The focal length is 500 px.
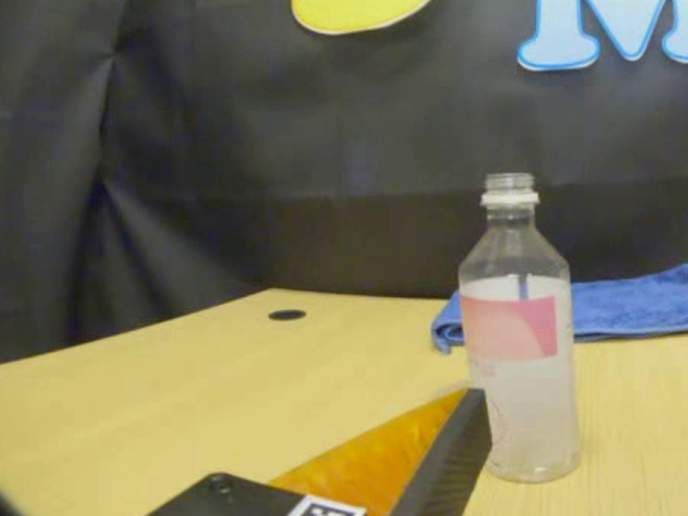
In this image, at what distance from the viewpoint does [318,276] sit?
2.731ft

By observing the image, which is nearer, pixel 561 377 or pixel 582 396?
pixel 561 377

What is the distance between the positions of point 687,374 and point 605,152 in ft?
1.24

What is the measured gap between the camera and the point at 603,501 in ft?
0.70

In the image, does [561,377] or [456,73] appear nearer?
[561,377]

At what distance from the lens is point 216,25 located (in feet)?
2.76

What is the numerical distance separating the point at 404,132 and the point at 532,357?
538 mm

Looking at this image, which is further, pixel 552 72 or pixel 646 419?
pixel 552 72

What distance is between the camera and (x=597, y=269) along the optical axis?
2.001ft

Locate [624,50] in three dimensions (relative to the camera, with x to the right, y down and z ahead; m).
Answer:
(0.363, -0.324, 0.520)

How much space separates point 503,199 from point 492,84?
1.565 ft

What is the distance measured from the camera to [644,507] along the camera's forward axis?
195mm

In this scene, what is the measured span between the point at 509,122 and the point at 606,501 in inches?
22.13

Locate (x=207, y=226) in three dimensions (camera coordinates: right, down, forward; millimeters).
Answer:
(-267, -53, 909)

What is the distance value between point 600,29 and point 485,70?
0.596 feet

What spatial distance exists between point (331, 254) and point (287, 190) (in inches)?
5.33

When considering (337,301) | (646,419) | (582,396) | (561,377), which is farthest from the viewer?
(337,301)

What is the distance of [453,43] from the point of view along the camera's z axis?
0.64 meters

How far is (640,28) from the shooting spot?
0.50m

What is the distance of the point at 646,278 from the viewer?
0.57 meters

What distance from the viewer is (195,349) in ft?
1.89

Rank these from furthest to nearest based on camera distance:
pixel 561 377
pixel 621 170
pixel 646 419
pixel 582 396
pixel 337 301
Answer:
pixel 337 301
pixel 621 170
pixel 582 396
pixel 646 419
pixel 561 377

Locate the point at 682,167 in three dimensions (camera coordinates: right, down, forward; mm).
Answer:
(446, -133, 520)
